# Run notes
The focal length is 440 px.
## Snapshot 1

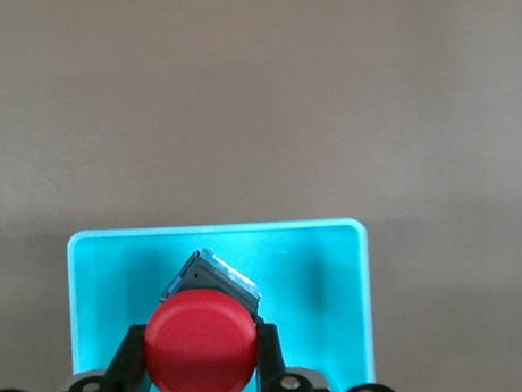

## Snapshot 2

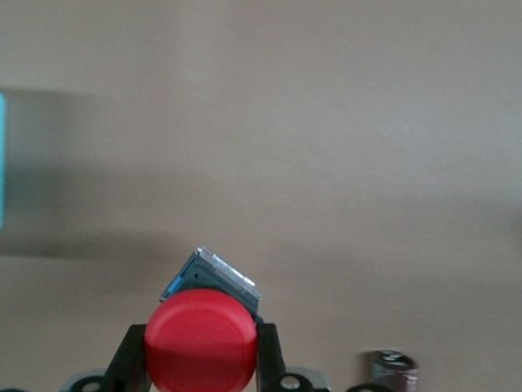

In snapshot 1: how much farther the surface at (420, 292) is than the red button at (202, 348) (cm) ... 15
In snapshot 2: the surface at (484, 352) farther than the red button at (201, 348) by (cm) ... 20
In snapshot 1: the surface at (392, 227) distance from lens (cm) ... 29
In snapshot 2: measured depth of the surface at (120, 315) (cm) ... 30
